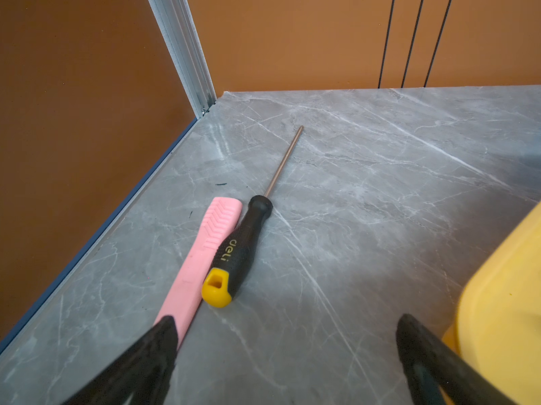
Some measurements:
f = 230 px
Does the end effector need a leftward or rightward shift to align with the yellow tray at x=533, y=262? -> right
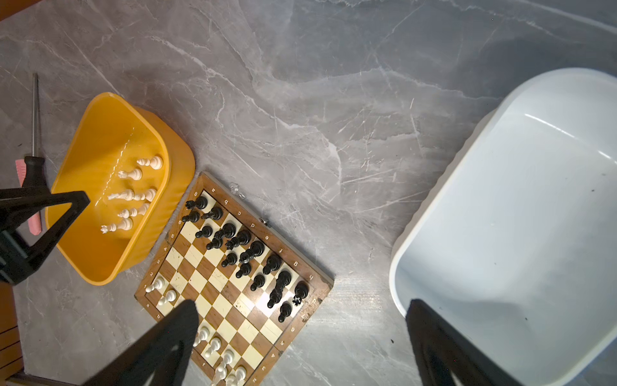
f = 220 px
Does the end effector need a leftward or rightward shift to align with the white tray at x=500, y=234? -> right
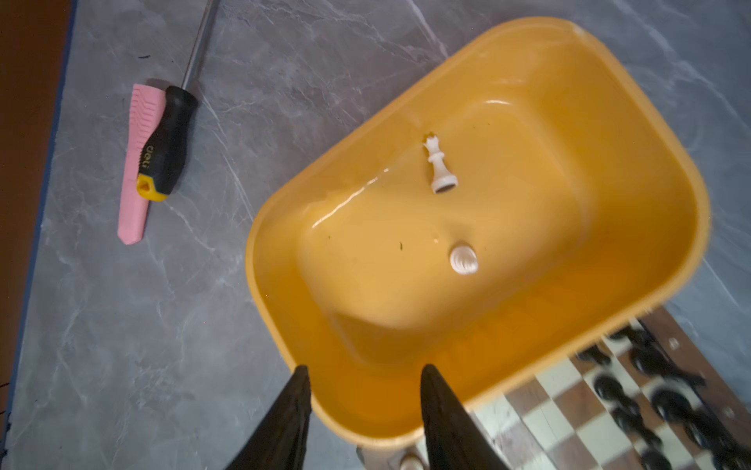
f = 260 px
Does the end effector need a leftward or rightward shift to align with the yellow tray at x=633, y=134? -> right
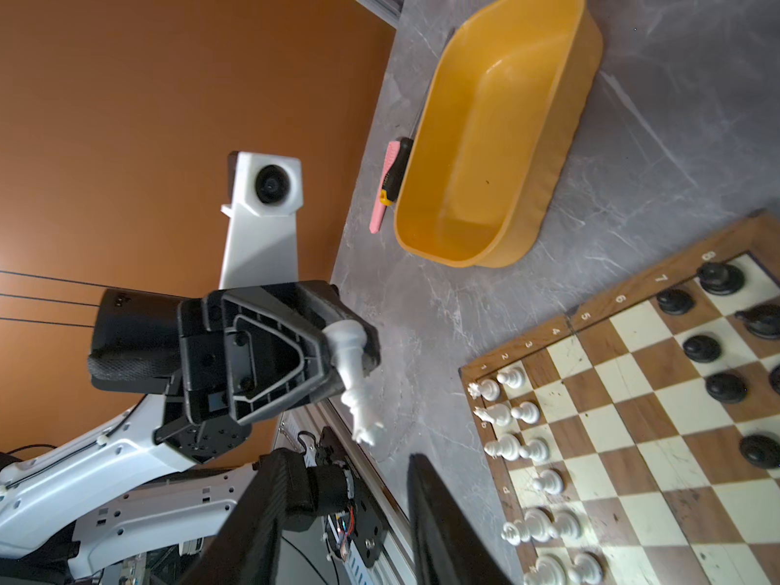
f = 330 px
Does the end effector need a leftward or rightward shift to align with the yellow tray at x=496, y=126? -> right
